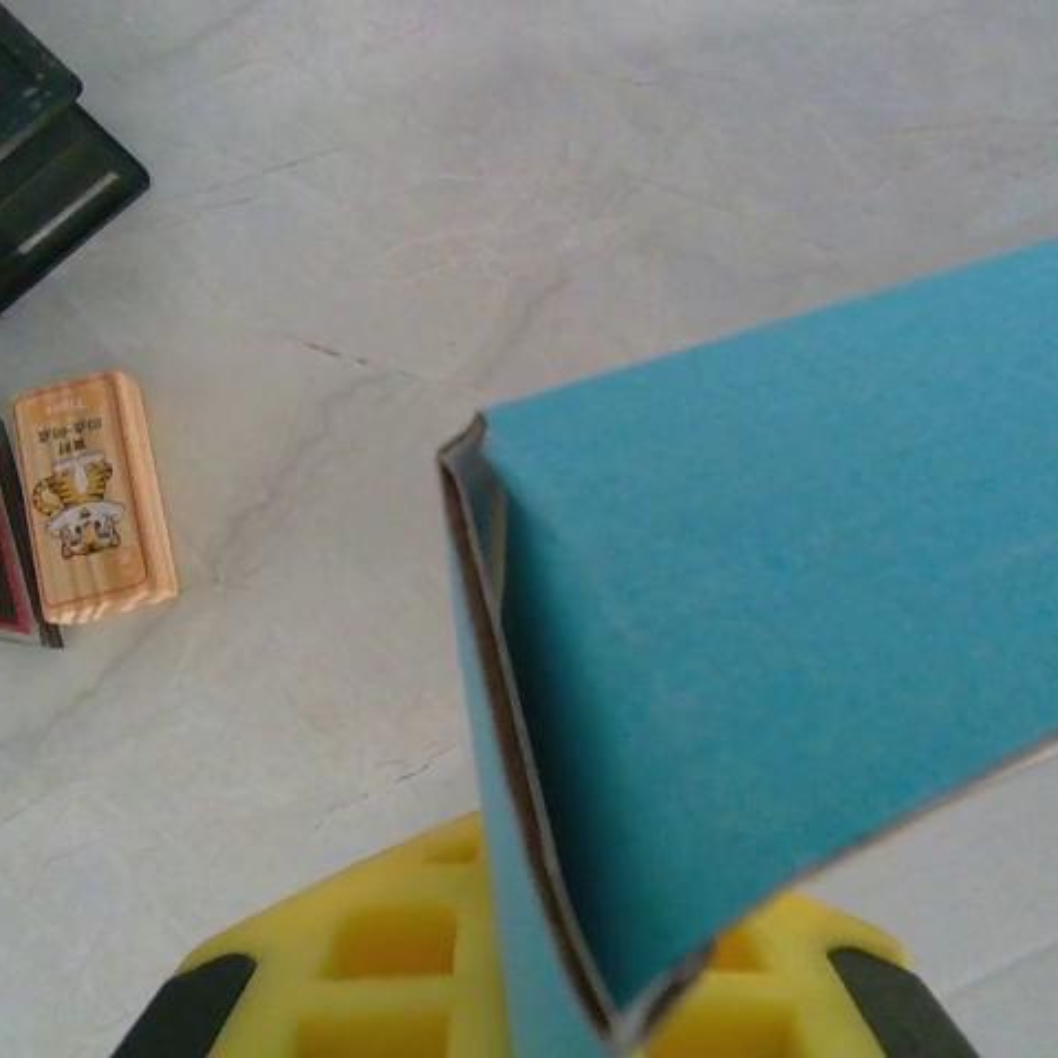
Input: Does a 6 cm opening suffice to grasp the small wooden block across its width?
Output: yep
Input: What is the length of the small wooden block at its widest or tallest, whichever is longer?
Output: Estimated 6.1 cm.
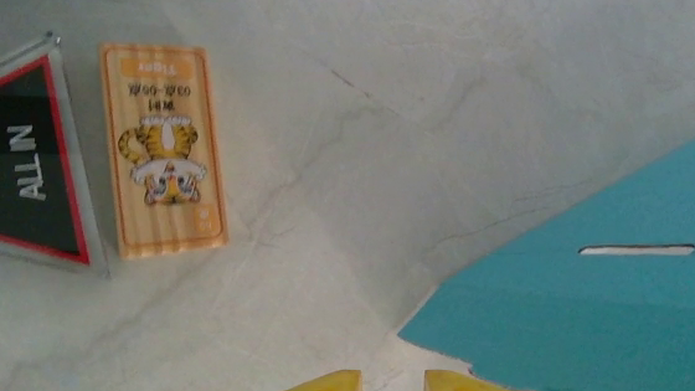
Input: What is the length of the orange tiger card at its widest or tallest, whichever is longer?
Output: Estimated 5.9 cm.
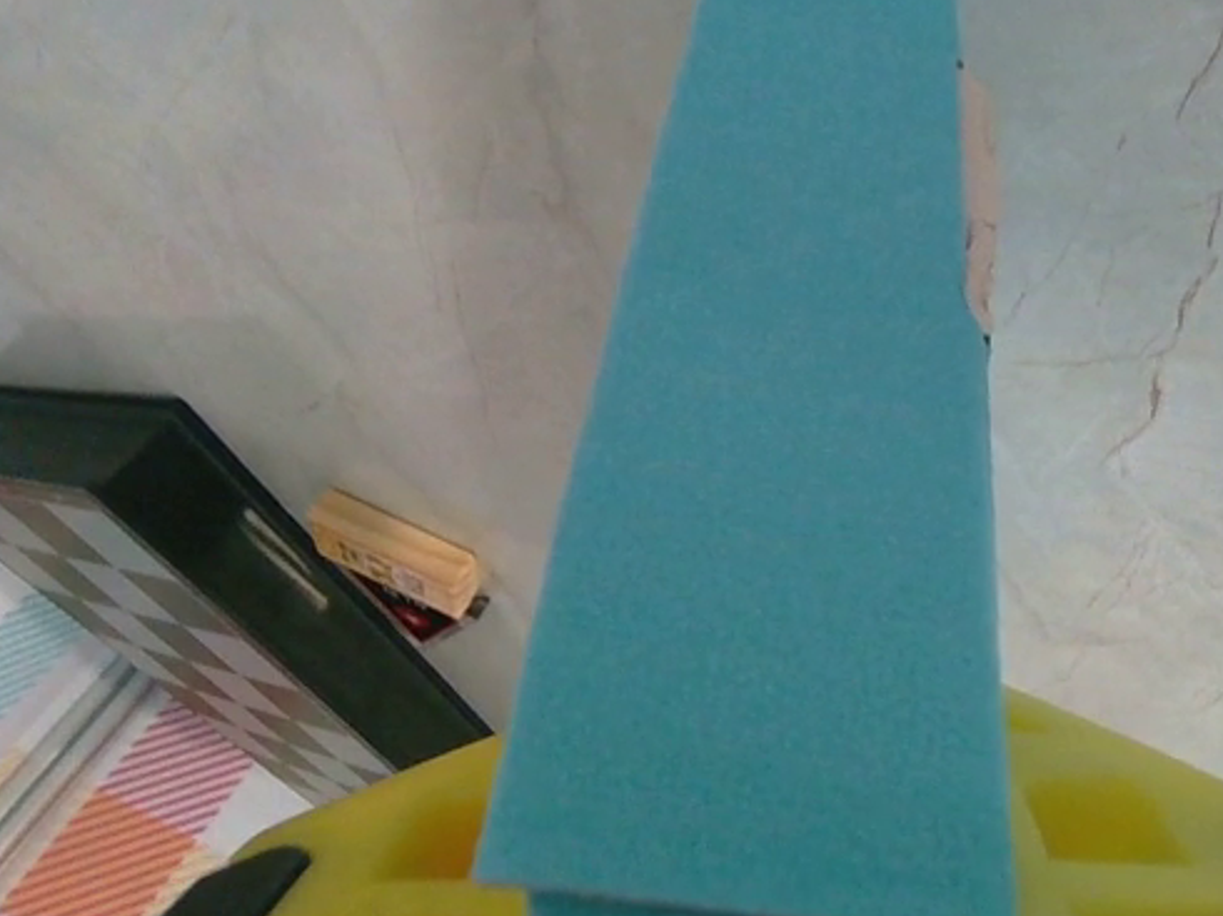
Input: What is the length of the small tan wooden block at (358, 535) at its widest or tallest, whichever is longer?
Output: Estimated 6.5 cm.
